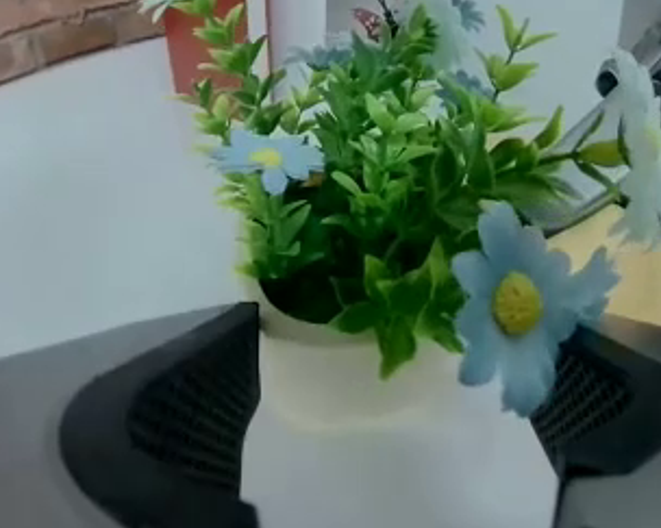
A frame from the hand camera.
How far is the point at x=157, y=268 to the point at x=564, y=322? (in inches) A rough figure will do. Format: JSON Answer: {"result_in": 9}
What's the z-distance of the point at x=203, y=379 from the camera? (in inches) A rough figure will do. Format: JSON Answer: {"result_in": 3}
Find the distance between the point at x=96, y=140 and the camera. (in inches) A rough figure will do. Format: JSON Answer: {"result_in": 12}
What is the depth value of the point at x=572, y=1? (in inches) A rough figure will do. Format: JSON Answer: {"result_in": 12}
